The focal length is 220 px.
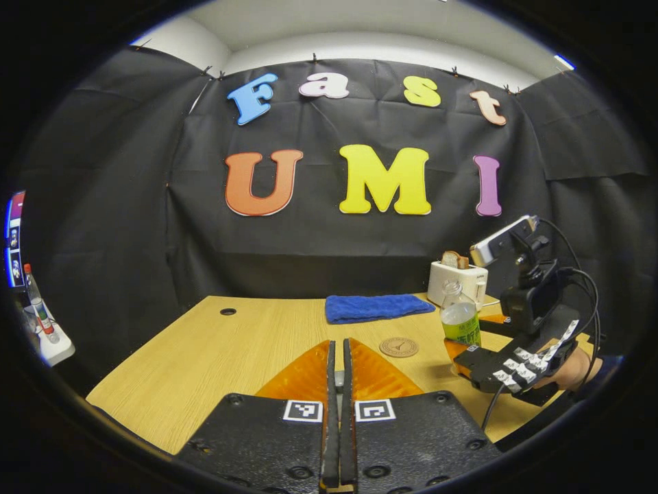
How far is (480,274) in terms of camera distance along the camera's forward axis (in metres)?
0.51

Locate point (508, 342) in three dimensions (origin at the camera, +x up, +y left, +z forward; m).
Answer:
(-0.264, -0.441, 0.354)

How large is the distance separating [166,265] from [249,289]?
38.0 cm

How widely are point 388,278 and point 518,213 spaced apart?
675 millimetres

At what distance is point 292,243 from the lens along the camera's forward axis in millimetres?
748

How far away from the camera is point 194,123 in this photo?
0.73 m

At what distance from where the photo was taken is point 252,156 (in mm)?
767

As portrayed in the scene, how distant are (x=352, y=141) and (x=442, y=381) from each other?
0.87m

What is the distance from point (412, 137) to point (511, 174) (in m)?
0.49

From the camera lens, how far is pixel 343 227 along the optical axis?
0.75m

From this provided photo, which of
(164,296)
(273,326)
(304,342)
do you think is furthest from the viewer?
(164,296)

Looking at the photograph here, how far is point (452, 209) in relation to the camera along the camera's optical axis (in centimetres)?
72.1

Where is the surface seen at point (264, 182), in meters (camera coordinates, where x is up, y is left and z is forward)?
(0.274, 0.240, 0.761)

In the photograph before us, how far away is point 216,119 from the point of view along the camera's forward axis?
29.72 inches

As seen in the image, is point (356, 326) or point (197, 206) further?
point (197, 206)

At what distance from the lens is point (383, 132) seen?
0.74 m

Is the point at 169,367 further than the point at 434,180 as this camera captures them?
No

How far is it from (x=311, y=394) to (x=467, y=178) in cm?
92.8

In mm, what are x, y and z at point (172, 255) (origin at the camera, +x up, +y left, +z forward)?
(-34, 641, 729)

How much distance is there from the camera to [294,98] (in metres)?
0.76

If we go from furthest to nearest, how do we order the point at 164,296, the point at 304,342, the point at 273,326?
the point at 164,296, the point at 273,326, the point at 304,342

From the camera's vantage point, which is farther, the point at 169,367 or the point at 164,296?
the point at 164,296

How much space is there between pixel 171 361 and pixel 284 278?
50.5 centimetres
